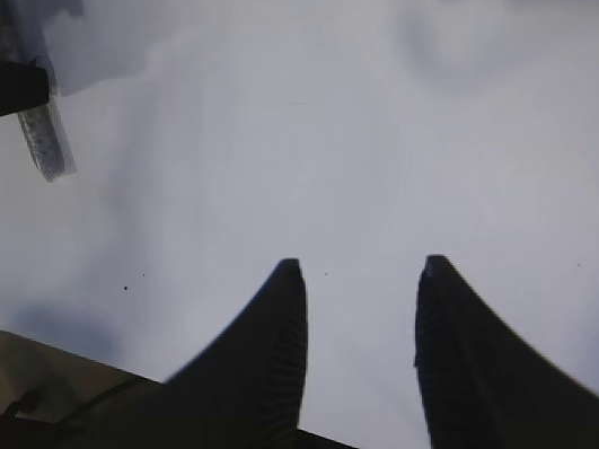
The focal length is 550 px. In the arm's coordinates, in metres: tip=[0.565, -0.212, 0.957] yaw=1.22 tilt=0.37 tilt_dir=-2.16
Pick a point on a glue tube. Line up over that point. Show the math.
Glue tube: pixel (44, 139)
Where the gripper would land: (471, 105)
Offset right in the picture ≈ -0.263 m
Offset up in the picture ≈ -0.042 m
Picture right, in the arm's axes = (cos(yaw), sin(yaw)) = (cos(1.22), sin(1.22)) = (0.344, 0.939)
Picture up, in the arm's axes = (-sin(yaw), cos(yaw)) = (-0.939, 0.344)
Move = offset right × picture right + offset up × picture up = -0.263 × (0.344, 0.939) + (-0.042) × (-0.939, 0.344) = (-0.051, -0.261) m
Target = tip + move = (0.565, -0.212) + (-0.051, -0.261) = (0.514, -0.473) m
Length of the move = √((-0.051)² + (-0.261)²) = 0.266 m
Already lined up (within 0.02 m)? 0.266 ≥ 0.02, so no
